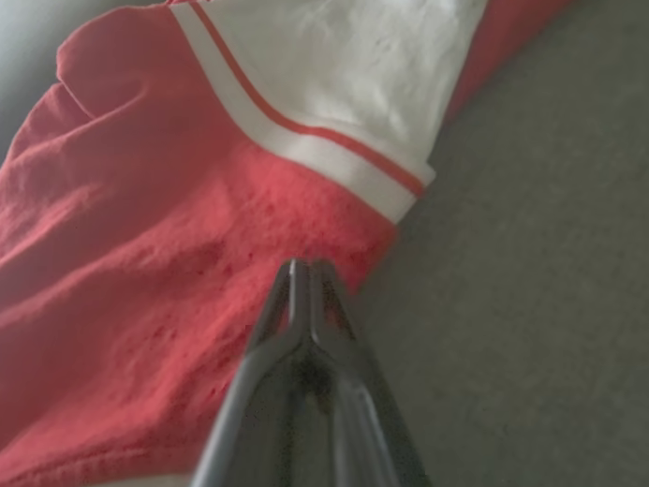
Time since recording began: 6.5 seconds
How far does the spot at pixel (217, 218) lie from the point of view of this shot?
About 13.4cm.
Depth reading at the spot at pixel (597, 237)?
About 10.7cm.
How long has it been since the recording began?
It has been 6.5 seconds since the recording began.
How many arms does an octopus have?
An octopus has eight arms.
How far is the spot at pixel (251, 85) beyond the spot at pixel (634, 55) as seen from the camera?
About 4.1cm.
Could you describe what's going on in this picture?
A red and white piece of fabric with striped trim lies spread over a plain grey surface. A metallic gripper reaches in from the bottom of the view, with its tip over the red part of the fabric.
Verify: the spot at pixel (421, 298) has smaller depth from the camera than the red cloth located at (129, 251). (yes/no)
Yes.
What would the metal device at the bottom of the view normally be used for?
Gripping and picking things up
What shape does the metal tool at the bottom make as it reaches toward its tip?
A narrowing, tapered shape
